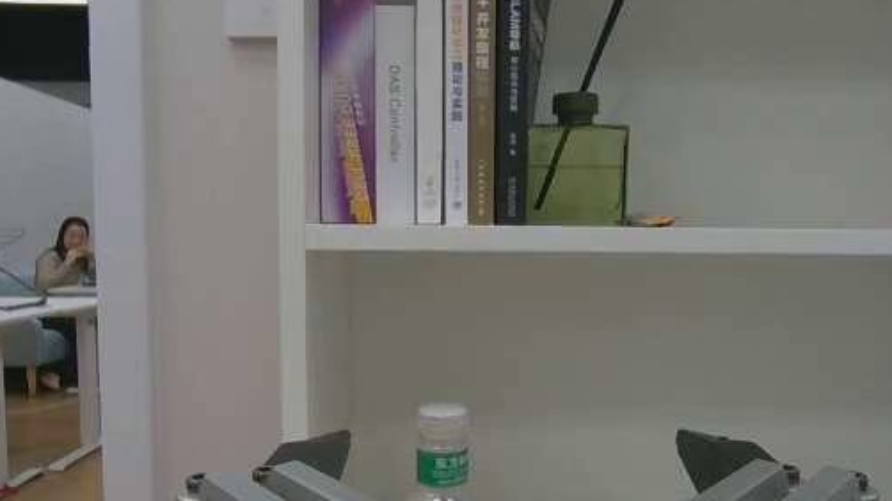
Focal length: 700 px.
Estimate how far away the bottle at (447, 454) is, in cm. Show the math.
Physical span ≈ 4.0 cm
Opposite edges: (417, 452), (468, 456)
Span in the image = sqrt((468 - 417)^2 + (456 - 452)^2) = 51 px
Distance from the camera = focal length * physical span / span in the image = 700 * 4.0 / 51 = 54.9 cm
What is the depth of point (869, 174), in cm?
75.0
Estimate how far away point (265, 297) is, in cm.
73.4
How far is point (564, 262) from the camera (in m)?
0.74
